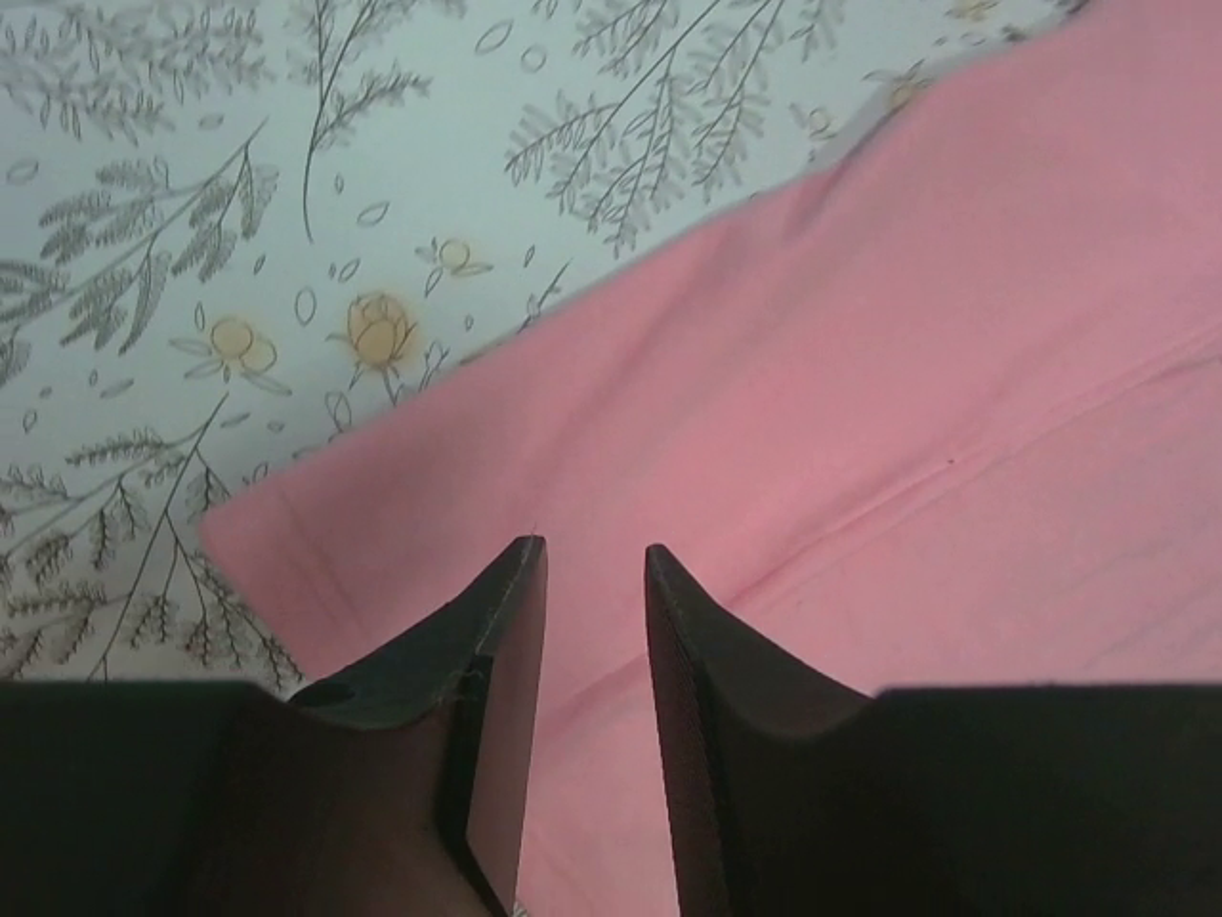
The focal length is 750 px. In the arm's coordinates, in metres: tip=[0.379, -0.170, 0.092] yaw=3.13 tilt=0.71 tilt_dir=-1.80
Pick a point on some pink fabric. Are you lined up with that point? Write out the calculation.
Pink fabric: at (905, 400)
Spot straight below the gripper: (546, 479)
Gap right in the picture ≈ 0.114 m
Gap up in the picture ≈ 0.022 m
Picture right, in the arm's axes = (cos(yaw), sin(yaw)) = (cos(3.13), sin(3.13)) = (-1.000, 0.012)
Picture up, in the arm's axes = (-sin(yaw), cos(yaw)) = (-0.012, -1.000)
Move = gap right · picture right + gap up · picture up = 0.114 · (-1.000, 0.012) + 0.022 · (-0.012, -1.000) = (-0.114, -0.021) m
Goal = tip + move = (0.379, -0.170) + (-0.114, -0.021) = (0.265, -0.191) m
Length of the move = √((-0.114)² + (-0.021)²) = 0.116 m
Lined up (within 0.02 m)? 0.116 ≥ 0.02, so no
